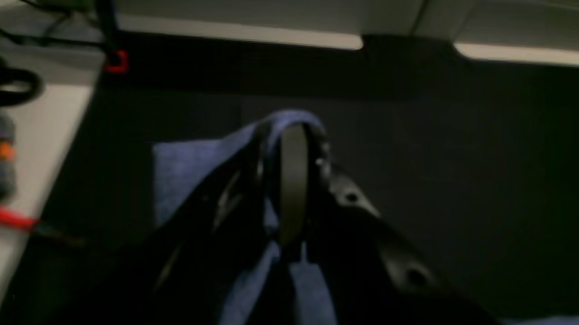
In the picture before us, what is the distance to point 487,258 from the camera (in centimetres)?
38.3

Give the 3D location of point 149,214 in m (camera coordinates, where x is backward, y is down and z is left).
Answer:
(-0.370, 0.060, 0.162)

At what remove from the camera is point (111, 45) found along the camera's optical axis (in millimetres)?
524

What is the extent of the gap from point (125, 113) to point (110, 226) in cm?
19.2

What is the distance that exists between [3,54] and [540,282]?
0.84 metres

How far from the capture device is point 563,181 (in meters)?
0.48

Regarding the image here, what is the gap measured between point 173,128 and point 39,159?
16.7cm

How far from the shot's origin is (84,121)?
454 millimetres

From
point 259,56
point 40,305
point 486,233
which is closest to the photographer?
point 40,305

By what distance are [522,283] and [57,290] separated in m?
0.50

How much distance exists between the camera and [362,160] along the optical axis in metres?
0.47

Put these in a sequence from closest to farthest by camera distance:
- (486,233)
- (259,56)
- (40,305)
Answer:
(40,305) → (486,233) → (259,56)

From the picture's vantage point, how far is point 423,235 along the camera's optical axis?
1.296ft

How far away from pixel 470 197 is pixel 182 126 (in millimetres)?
419

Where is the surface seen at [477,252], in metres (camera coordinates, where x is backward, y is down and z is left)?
(-0.387, 0.109, -0.226)

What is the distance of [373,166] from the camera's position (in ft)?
1.51

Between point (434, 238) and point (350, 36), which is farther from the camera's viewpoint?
point (350, 36)

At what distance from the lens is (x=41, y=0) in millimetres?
600

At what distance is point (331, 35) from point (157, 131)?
1.405ft

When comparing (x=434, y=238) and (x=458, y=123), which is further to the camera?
(x=458, y=123)

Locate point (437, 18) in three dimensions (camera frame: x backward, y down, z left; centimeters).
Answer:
(-69.7, -30.7, -31.6)

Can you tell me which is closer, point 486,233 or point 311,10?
point 486,233

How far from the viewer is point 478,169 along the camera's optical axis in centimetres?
48.2
